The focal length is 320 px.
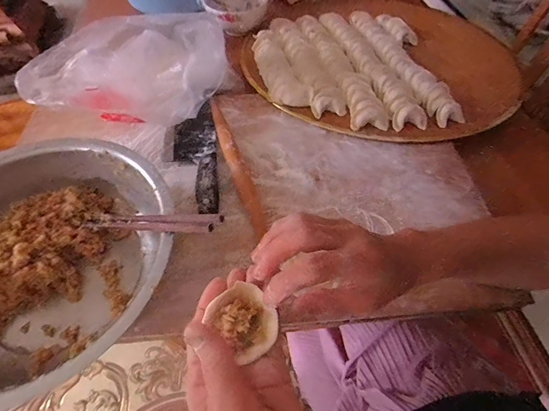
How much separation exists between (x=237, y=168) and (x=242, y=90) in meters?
0.20

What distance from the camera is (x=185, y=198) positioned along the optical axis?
44.4 cm

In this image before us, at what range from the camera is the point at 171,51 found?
0.56m

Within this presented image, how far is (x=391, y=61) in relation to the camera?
0.59m

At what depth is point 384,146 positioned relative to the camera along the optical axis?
19.19 inches

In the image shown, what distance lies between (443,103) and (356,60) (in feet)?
0.60

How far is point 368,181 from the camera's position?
18.01 inches

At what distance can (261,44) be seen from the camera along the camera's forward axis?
0.63 m

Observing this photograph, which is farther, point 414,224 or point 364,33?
point 364,33

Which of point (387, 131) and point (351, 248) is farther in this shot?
point (387, 131)

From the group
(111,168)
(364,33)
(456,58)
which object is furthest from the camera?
(456,58)

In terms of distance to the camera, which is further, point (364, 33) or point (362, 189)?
point (364, 33)

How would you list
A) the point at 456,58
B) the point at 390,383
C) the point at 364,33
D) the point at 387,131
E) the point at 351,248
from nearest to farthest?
the point at 351,248
the point at 387,131
the point at 390,383
the point at 364,33
the point at 456,58

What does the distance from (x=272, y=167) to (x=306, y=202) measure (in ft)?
0.25

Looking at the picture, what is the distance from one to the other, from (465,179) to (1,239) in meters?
0.58

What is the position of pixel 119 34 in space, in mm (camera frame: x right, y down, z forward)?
(-243, -270, 501)

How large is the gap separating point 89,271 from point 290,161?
29.9 centimetres

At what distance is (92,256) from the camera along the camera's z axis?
38.0 cm

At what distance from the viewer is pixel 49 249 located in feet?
1.16

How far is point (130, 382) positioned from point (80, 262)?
2.518 feet

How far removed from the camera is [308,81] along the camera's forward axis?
0.56 meters

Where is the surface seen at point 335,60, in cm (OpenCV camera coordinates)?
(11.4, -26.9, 59.1)

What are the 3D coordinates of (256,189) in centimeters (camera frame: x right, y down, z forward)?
(-2.5, -2.2, 44.3)
